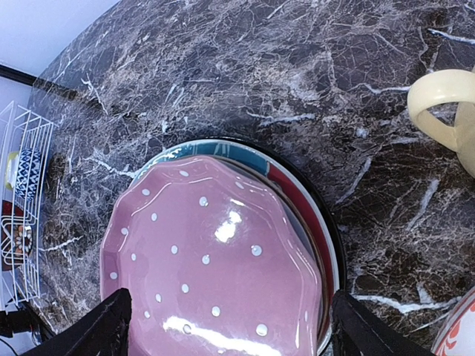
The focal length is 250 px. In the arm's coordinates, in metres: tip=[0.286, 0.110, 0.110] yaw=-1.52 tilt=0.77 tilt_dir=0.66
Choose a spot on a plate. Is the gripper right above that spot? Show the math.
Plate: pixel (220, 274)
Where the gripper would land: (272, 281)
Error right in the image: about -0.038 m
Error up in the image: about 0.000 m
Image right, in the arm's axes = (cos(yaw), sin(yaw)) = (cos(-1.52), sin(-1.52)) = (0.051, -0.999)
Image up, in the arm's axes = (-sin(yaw), cos(yaw)) = (0.999, 0.051)
Move = error right * image right + error up * image up = -0.038 * (0.051, -0.999) + 0.000 * (0.999, 0.051) = (-0.002, 0.038) m
Target = tip + move = (0.286, 0.110) + (-0.002, 0.038) = (0.284, 0.148) m
Distance to move = sqrt((-0.002)^2 + 0.038^2) = 0.038 m
Lined up (within 0.02 m)? 0.038 >= 0.02, so no
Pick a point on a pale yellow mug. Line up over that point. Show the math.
Pale yellow mug: pixel (421, 96)
Where the gripper would land: (272, 281)
Error right in the image: about 0.081 m
Error up in the image: about 0.081 m
Image right, in the arm's axes = (cos(yaw), sin(yaw)) = (cos(-1.52), sin(-1.52)) = (0.051, -0.999)
Image up, in the arm's axes = (-sin(yaw), cos(yaw)) = (0.999, 0.051)
Move = error right * image right + error up * image up = 0.081 * (0.051, -0.999) + 0.081 * (0.999, 0.051) = (0.085, -0.077) m
Target = tip + move = (0.286, 0.110) + (0.085, -0.077) = (0.371, 0.033) m
Distance to move = sqrt(0.085^2 + (-0.077)^2) = 0.115 m
Already lined up (within 0.02 m)? 0.115 >= 0.02, so no
